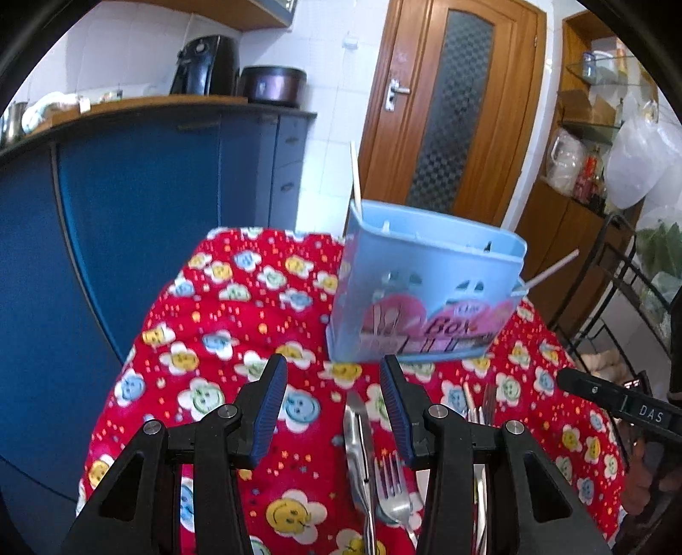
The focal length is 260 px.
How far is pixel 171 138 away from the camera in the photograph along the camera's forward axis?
407 millimetres

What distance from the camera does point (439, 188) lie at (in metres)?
1.259

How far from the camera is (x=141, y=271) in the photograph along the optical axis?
0.459m

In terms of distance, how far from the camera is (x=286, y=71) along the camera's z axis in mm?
817

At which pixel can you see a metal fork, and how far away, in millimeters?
(390, 483), 153 millimeters

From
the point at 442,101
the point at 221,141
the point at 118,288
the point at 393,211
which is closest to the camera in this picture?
the point at 393,211

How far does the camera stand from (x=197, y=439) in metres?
0.061

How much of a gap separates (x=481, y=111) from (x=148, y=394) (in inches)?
61.42

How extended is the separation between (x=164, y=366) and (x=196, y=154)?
0.545m

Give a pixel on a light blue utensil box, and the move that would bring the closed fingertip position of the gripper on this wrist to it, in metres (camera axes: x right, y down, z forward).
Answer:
(426, 290), offset (0.069, -0.036, 0.061)

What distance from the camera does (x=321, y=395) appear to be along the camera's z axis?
7.91 inches

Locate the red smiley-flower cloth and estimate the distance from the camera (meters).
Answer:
(239, 299), 0.288 meters

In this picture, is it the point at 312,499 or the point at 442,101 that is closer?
the point at 312,499

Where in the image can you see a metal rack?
(618, 278)

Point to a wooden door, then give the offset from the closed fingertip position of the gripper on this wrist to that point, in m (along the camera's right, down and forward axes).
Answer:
(452,107), offset (0.586, -0.966, 0.858)

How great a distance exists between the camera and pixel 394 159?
1.221 metres

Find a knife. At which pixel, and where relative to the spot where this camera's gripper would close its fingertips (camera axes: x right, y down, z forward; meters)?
[356,440], offset (0.015, 0.074, 0.042)

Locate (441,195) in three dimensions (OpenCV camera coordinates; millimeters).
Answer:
(572, -527, 1279)

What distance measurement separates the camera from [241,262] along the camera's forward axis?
350 mm

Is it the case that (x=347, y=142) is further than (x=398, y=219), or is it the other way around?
(x=347, y=142)

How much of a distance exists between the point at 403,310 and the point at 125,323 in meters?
0.563

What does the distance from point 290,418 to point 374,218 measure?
0.573 ft

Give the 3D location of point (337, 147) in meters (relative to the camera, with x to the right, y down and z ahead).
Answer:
(0.007, -0.767, 1.243)
